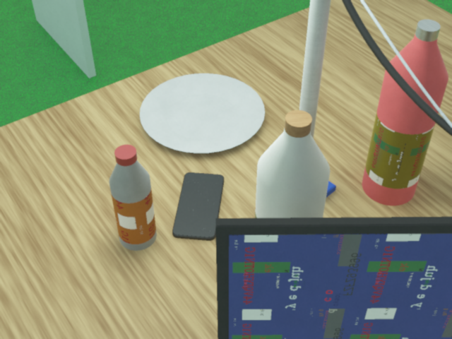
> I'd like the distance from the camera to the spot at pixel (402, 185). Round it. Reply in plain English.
Seen from the camera, the spot at pixel (402, 185) lies at a depth of 102 centimeters.
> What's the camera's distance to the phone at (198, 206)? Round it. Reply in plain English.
From the lens, the phone at (198, 206) is about 104 centimeters away.
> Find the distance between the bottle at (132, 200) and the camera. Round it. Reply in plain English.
The bottle at (132, 200) lies at roughly 91 centimeters from the camera.
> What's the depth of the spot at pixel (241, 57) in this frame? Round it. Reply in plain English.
The camera sees the spot at pixel (241, 57) at a depth of 135 centimeters.
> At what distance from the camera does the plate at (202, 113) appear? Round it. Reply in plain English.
As far as I can tell, the plate at (202, 113) is 121 centimeters from the camera.
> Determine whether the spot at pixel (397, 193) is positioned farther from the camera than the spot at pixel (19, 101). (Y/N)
N
